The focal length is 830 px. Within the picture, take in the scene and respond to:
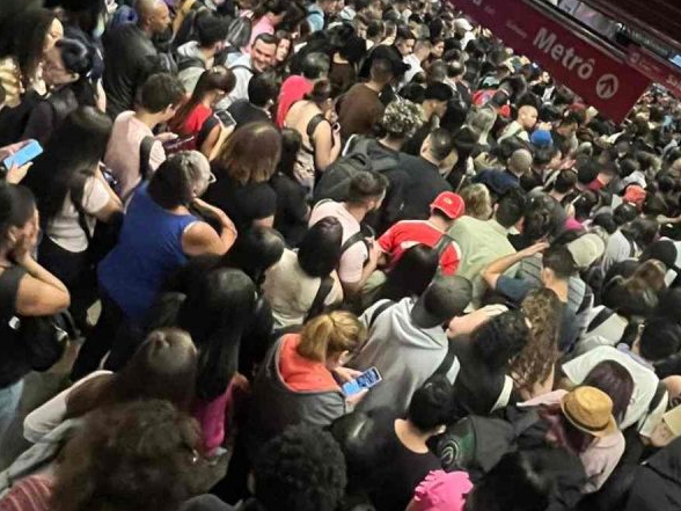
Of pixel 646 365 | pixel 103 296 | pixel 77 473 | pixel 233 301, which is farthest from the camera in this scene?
pixel 646 365

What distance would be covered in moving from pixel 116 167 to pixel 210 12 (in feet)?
7.60

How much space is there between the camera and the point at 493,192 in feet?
21.4

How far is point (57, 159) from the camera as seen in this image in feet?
11.9

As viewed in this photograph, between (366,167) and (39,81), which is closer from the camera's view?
(39,81)

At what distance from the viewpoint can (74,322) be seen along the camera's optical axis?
4.34 meters

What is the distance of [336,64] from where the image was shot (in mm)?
6968

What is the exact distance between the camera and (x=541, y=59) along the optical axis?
5.31 meters

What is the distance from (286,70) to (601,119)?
7206 mm

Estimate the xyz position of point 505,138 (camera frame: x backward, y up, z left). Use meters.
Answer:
(-8.25, 1.18, -1.66)

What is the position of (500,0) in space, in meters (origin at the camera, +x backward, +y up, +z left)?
(-5.76, 1.79, -1.13)

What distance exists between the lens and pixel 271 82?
5284 millimetres

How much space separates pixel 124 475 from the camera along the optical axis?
2.03 metres

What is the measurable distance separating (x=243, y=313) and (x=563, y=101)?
1136 centimetres

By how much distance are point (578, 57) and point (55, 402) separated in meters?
3.77

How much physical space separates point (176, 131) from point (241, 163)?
37.7 inches

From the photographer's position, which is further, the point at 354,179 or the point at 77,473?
the point at 354,179

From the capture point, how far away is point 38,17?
4.38m

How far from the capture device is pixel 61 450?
230 cm

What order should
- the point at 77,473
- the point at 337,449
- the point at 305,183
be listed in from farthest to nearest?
1. the point at 305,183
2. the point at 337,449
3. the point at 77,473

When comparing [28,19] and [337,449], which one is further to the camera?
[28,19]

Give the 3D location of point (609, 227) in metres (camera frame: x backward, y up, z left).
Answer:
(-6.87, 0.23, -2.27)

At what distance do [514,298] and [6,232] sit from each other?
9.93 ft
